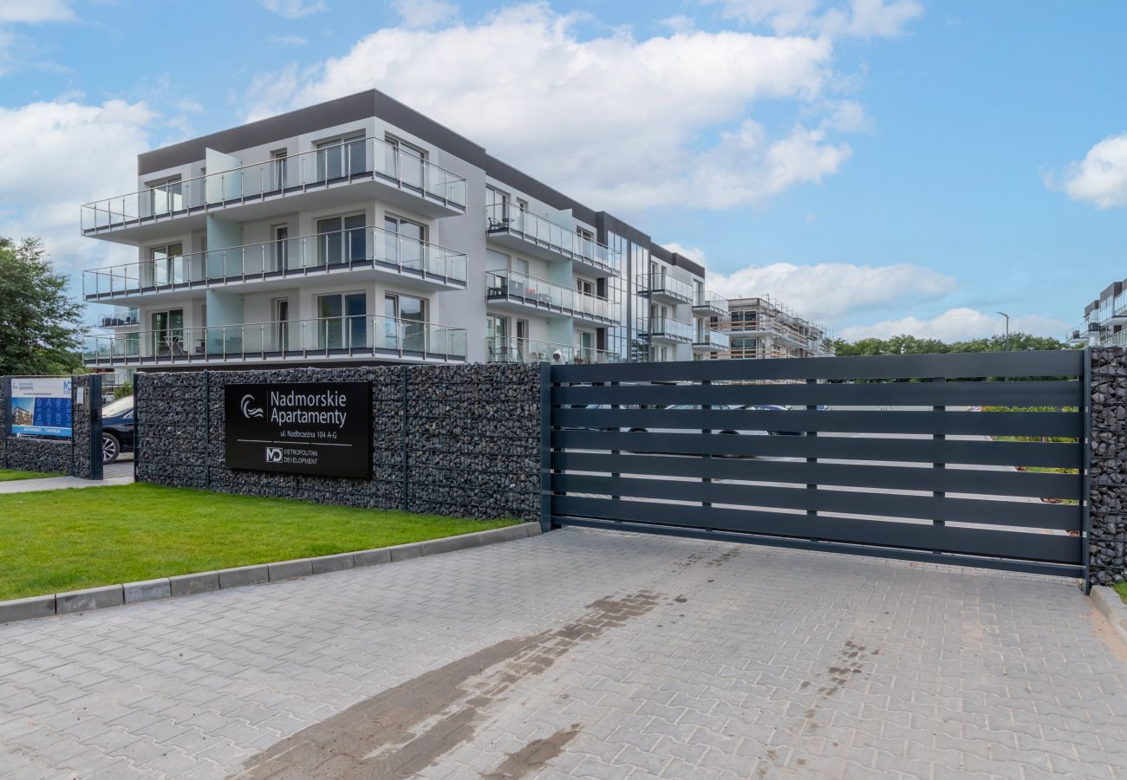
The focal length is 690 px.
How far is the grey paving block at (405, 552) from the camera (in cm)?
757.8
